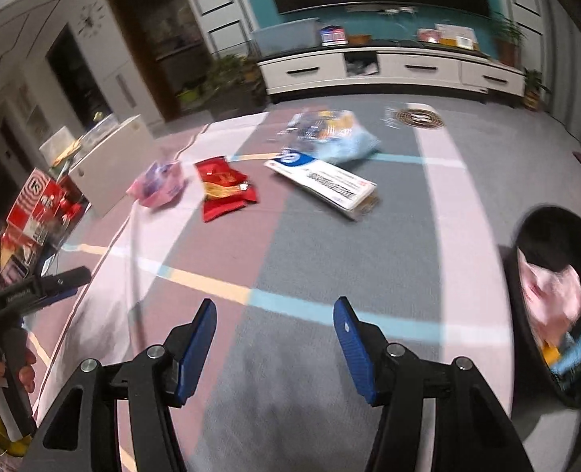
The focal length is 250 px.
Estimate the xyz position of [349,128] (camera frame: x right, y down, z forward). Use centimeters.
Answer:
(7.3, -13.0, 27.4)

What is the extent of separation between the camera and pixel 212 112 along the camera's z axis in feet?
5.39

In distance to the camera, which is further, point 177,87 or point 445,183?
point 177,87

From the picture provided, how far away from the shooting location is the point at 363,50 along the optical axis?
1.24 m

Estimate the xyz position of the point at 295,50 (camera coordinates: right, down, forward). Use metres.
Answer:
(0.053, -1.323, 1.401)

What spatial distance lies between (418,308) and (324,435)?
0.11 meters

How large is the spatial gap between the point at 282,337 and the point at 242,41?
223.4 centimetres

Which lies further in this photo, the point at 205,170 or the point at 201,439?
the point at 205,170

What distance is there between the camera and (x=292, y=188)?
11.10 inches

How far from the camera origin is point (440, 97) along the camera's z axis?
4.317 ft

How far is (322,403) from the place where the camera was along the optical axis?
133 mm

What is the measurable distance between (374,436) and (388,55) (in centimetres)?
182.4

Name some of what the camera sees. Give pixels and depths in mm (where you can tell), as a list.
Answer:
- clear blue bag [331, 134]
- red snack bag [225, 189]: 280 mm
- black bin [558, 321]
- white TV cabinet [393, 70]: 1293 mm
- pink packet [159, 183]: 303 mm

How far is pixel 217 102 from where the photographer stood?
5.173ft

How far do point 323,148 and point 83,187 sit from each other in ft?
1.40

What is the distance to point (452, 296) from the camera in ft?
0.51

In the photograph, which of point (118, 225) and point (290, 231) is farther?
point (118, 225)

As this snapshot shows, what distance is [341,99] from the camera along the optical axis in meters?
1.50
